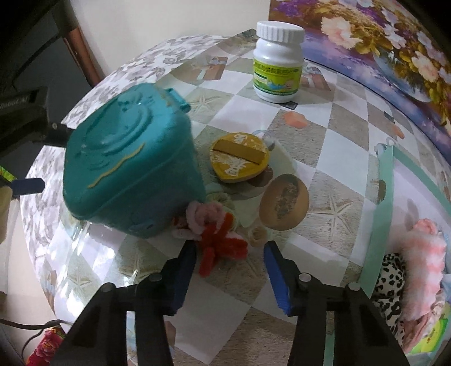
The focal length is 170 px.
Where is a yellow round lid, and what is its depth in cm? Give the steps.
Location: (238, 156)
Endpoints: (212, 167), (265, 145)
Size in the image = √((265 - 212)² + (167 - 145)²) = 57 px
Real size ≈ 4.9 cm
Distance from the camera = focal length · real size / size in the image = 170 · 4.9 / 57 = 14.6 cm
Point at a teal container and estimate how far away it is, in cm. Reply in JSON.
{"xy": [132, 174], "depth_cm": 6.2}
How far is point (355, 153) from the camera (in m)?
0.151
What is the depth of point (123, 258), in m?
0.128
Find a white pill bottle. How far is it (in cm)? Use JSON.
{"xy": [278, 53], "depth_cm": 12.2}
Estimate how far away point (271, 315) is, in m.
0.105
